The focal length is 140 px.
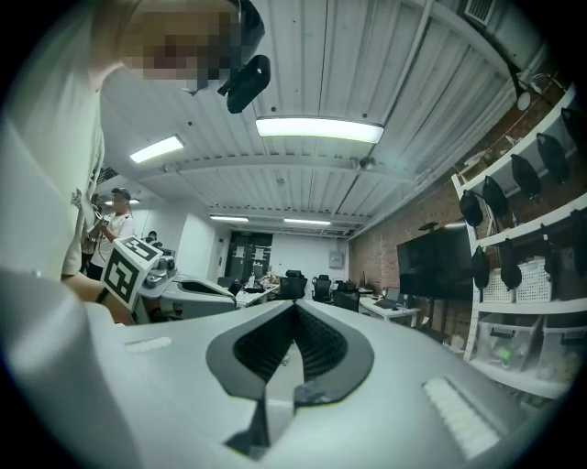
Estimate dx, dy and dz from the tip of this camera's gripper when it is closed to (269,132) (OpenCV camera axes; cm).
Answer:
(-24.9, -100.8, 103.8)

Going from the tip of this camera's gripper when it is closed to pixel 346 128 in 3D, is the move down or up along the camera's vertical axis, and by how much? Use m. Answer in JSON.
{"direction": "up", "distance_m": 0.973}

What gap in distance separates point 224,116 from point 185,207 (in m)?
2.896

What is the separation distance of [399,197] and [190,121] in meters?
3.441

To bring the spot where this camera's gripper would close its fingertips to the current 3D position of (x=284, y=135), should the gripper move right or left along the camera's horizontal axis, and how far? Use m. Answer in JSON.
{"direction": "left", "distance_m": 0.099}

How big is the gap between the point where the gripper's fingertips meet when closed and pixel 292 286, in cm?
279.7

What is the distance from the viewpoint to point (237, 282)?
2252 mm

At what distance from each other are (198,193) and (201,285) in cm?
374.5

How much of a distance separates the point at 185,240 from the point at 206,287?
13.121 ft

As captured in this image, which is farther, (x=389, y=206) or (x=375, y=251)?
(x=375, y=251)

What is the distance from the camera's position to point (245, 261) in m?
4.827

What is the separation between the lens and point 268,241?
4916mm

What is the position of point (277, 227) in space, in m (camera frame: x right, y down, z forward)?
(-0.647, -0.140, 4.811)

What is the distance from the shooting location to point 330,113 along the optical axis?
1.193m

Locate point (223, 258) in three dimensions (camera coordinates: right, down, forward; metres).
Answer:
(-2.754, 1.036, 4.837)

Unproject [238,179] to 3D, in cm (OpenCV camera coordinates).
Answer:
(-114.6, -104.2, 256.8)

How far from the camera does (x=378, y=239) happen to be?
304.0cm

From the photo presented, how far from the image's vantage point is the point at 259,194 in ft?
10.179

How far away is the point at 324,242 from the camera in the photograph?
4786mm

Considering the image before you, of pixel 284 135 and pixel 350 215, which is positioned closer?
pixel 284 135

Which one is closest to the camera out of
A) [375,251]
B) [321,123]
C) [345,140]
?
[321,123]

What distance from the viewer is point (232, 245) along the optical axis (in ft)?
16.353

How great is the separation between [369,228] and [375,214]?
417mm

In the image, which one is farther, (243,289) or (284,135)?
(243,289)

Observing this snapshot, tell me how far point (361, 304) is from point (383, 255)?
1.253 meters

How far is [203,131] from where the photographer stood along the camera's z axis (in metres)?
1.437

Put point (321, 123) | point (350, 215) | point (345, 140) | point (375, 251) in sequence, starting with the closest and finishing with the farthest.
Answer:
point (321, 123)
point (345, 140)
point (375, 251)
point (350, 215)
